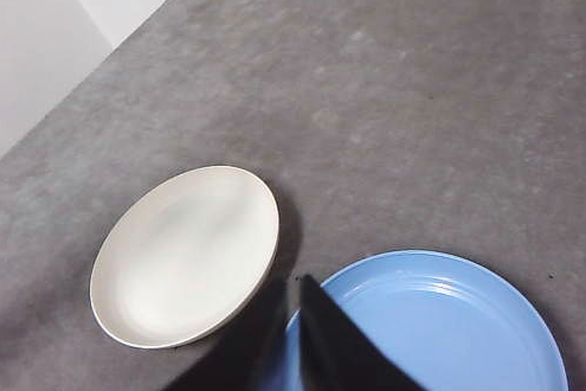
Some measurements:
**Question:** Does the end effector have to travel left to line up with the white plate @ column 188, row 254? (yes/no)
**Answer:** yes

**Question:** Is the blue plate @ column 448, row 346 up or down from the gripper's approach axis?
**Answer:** down

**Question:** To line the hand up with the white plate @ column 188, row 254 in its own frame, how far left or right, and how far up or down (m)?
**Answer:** 0.103 m left, 0.205 m down

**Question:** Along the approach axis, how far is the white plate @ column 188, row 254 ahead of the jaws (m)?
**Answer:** ~0.363 m

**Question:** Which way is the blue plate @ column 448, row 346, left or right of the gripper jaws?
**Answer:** right

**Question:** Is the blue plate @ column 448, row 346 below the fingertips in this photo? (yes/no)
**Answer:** yes

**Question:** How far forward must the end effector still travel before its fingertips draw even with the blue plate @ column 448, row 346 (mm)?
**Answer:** ~210 mm

